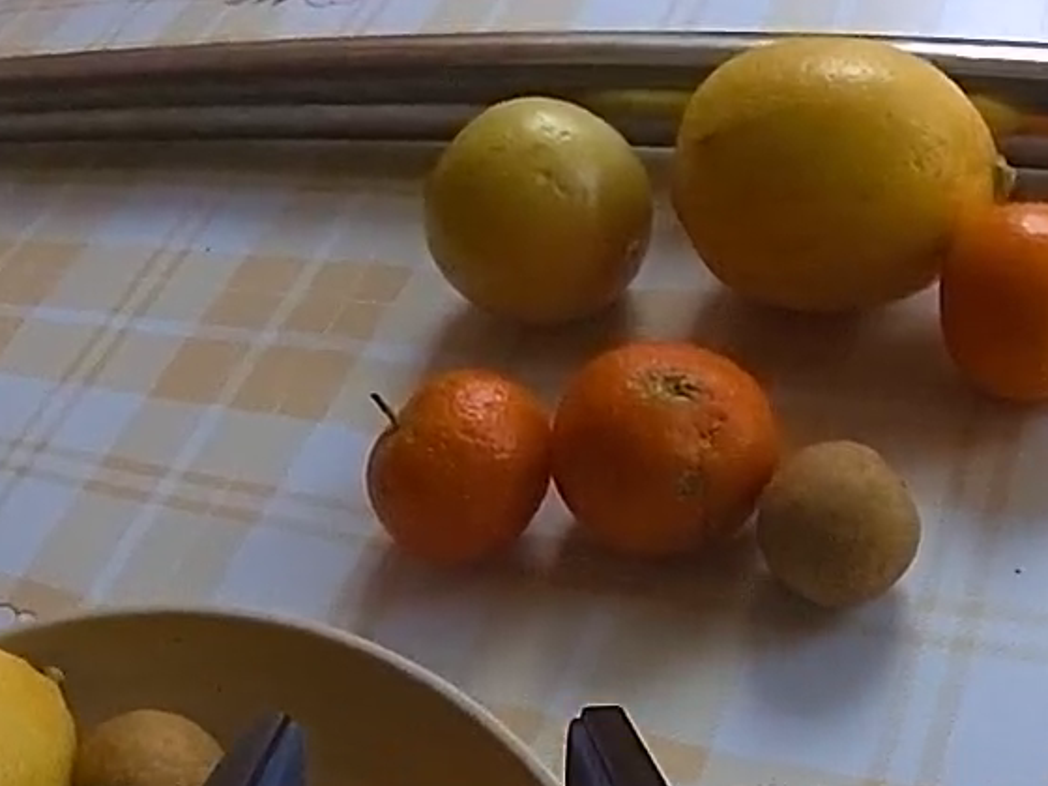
> To move the yellow citrus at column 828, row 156 away from the middle of the image, do I slide it right or left?
Right
> If this photo were rotated 180 degrees, would the yellow citrus end up left of centre?
Yes
> Would the claim that the yellow citrus is smaller than the small brown fruit at column 837, row 521 be incorrect for the real objects?
Yes
> Which of the yellow citrus or the small brown fruit at column 837, row 521 survives longer if the picture is cropped upward from its bottom?
The yellow citrus
> If a gripper is opened to exactly fit the small brown fruit at column 837, row 521 and then used on the yellow citrus, would the opening be too narrow or too wide?
Too narrow
> Which half, top or bottom, does the small brown fruit at column 837, row 521 occupy after the frame is given a three-quarter turn anticlockwise?
Bottom
